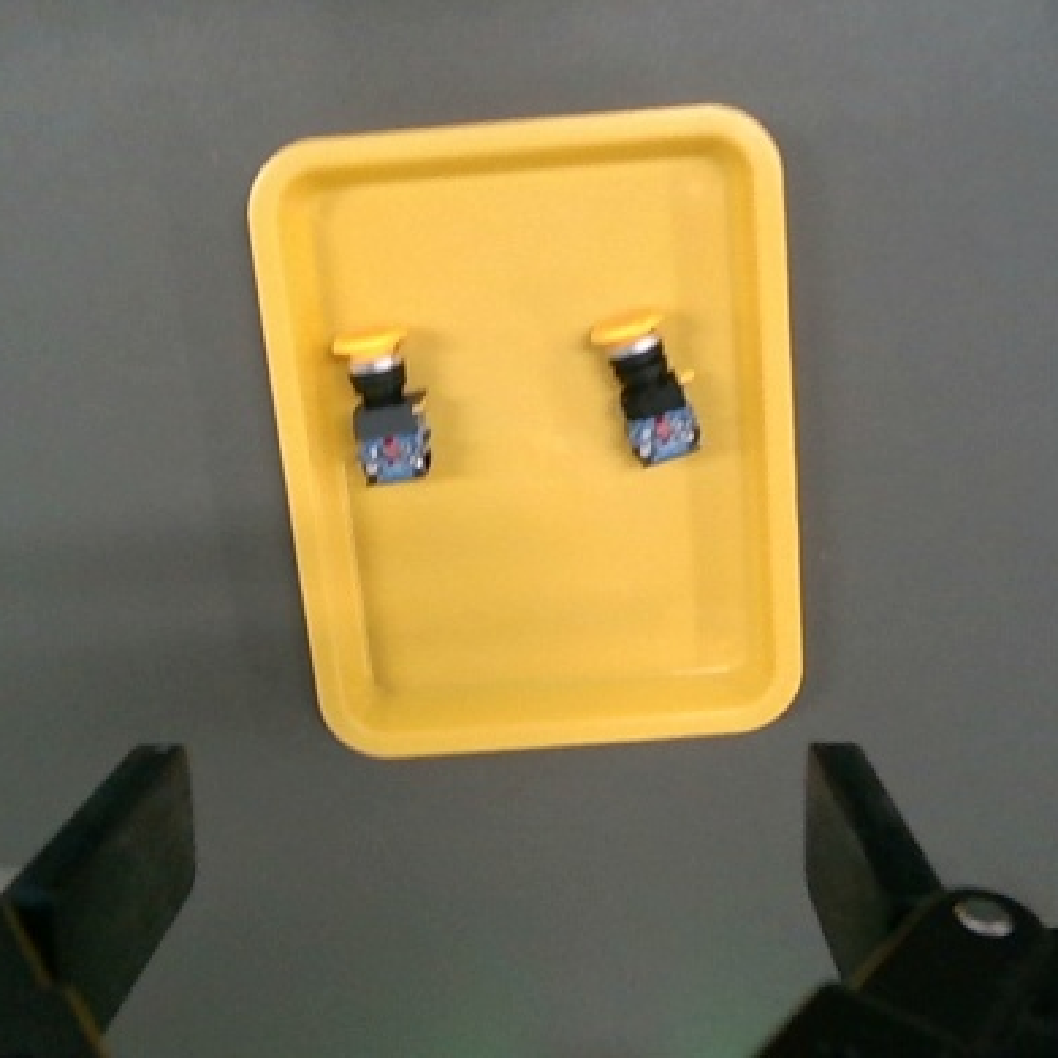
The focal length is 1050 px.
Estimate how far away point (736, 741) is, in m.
0.610
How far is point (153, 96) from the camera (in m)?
0.542
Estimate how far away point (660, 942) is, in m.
0.640
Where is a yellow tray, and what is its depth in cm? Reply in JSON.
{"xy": [535, 595], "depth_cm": 59.2}
